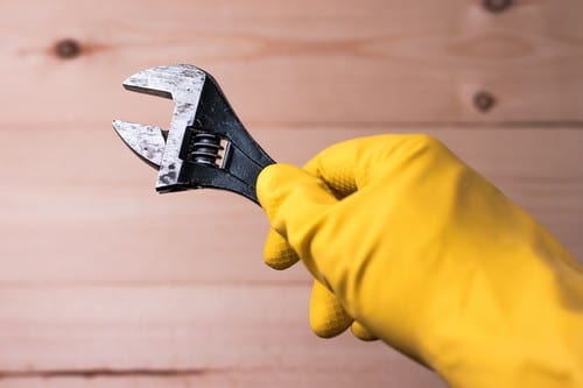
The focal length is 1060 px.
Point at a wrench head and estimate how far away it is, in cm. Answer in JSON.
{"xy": [182, 118], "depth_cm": 46.5}
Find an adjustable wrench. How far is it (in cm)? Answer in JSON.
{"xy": [194, 134], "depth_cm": 46.8}
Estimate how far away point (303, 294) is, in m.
0.594
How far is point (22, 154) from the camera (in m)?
0.612
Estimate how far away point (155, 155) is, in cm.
46.9
